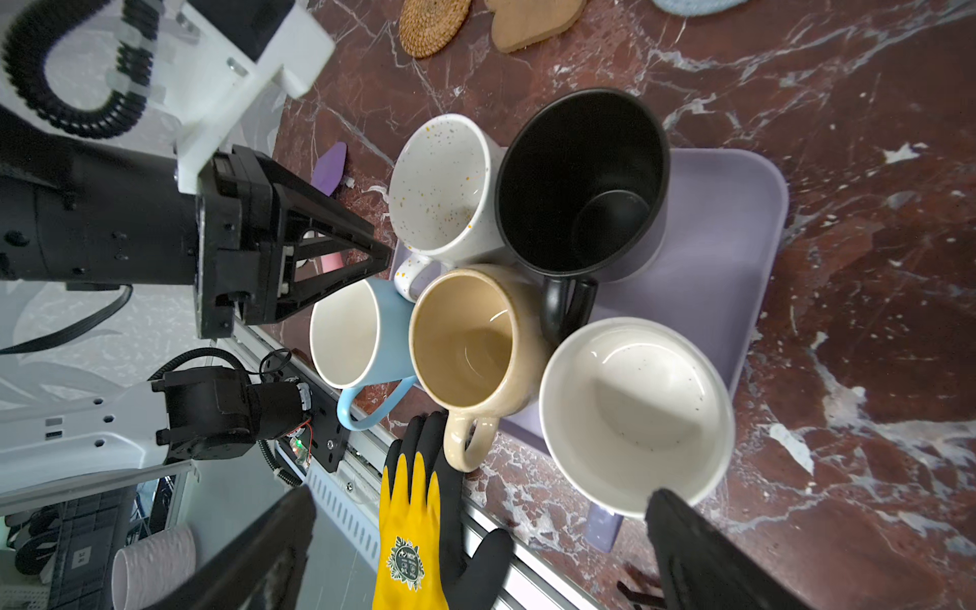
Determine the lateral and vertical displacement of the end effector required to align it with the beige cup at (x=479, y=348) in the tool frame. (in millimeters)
right 7 millimeters and down 68 millimeters
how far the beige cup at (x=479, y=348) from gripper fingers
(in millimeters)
~190 millimeters
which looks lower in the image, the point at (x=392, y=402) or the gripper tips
the gripper tips
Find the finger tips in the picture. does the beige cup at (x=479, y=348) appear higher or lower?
higher
